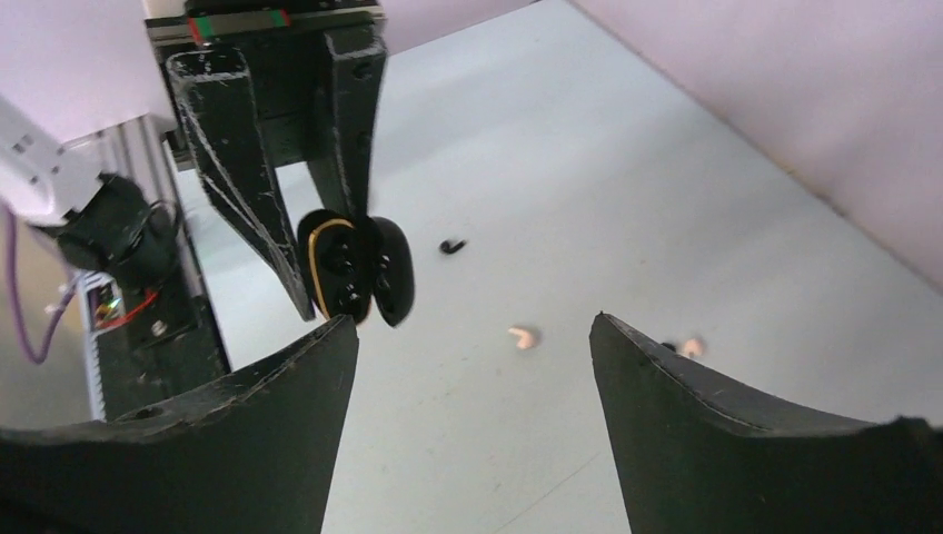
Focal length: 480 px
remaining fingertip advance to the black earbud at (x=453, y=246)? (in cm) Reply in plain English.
To be level with the black earbud at (x=453, y=246), the gripper must still advance 30.4 centimeters.
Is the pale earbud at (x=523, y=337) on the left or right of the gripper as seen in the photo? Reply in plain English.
Measured against the claw, the pale earbud at (x=523, y=337) lies right.
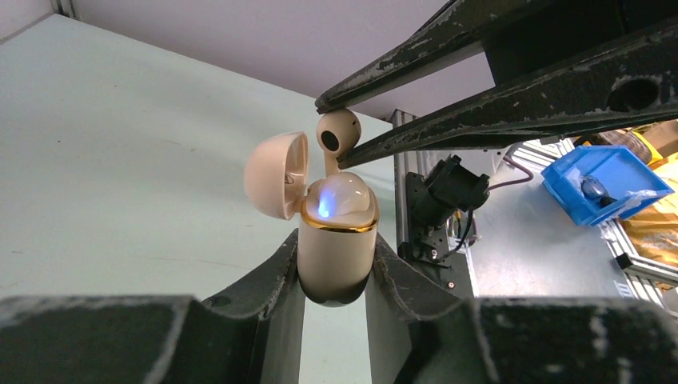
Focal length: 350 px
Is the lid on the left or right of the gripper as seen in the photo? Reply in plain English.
Measured against the claw, the lid lies left.
